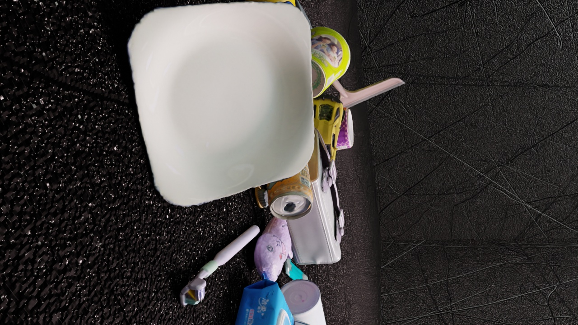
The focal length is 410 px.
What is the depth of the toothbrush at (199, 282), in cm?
44.6
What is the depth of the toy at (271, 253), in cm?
56.1
